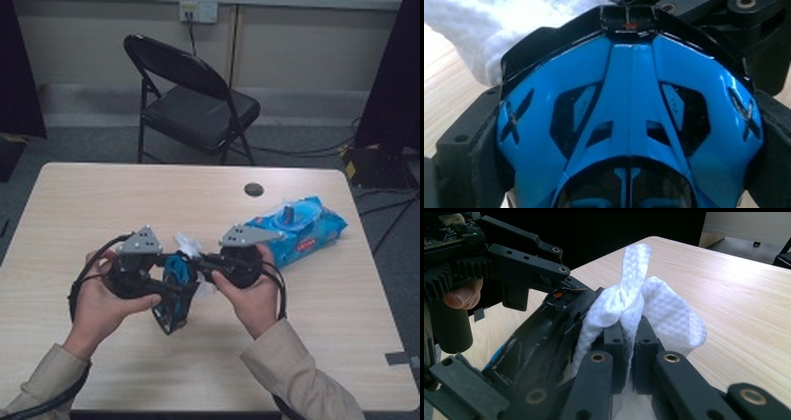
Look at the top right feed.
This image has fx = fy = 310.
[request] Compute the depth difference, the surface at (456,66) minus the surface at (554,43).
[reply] 20.5 cm
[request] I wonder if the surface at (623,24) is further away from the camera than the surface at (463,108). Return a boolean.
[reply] False
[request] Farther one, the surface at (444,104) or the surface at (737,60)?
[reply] The surface at (444,104)
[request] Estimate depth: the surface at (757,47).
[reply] 9.9 cm
